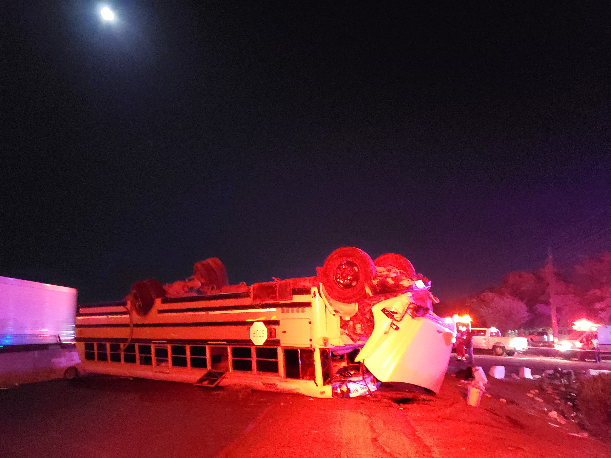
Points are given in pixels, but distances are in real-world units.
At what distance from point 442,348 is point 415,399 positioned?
47.6 inches

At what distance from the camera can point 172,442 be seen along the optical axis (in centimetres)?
555

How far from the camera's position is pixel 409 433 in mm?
5547

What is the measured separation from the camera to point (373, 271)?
23.0 feet

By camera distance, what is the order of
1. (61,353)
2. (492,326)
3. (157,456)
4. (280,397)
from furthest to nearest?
(492,326) > (61,353) > (280,397) > (157,456)

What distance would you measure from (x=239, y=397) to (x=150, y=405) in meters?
1.65

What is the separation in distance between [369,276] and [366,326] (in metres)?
0.99

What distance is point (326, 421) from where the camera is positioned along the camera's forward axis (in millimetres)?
6121

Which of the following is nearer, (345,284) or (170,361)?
(345,284)

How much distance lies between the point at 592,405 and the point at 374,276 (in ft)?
19.0

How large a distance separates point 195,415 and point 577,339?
21.9m

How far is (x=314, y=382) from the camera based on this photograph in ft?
23.6

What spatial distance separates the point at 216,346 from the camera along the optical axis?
352 inches

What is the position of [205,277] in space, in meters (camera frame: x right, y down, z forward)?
(-2.59, 1.26, 10.76)

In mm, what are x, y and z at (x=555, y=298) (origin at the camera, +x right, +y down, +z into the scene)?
(20103, 5621, 33438)

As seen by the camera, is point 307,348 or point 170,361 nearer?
point 307,348

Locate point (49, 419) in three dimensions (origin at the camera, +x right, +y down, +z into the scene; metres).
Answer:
(-4.28, 3.18, 6.94)

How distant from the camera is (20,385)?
35.0ft

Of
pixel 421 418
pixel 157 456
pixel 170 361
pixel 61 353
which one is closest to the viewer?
pixel 157 456

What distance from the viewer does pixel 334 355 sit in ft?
24.3

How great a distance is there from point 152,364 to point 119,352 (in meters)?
1.44

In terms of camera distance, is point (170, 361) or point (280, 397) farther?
point (170, 361)

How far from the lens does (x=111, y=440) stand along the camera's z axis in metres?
5.75
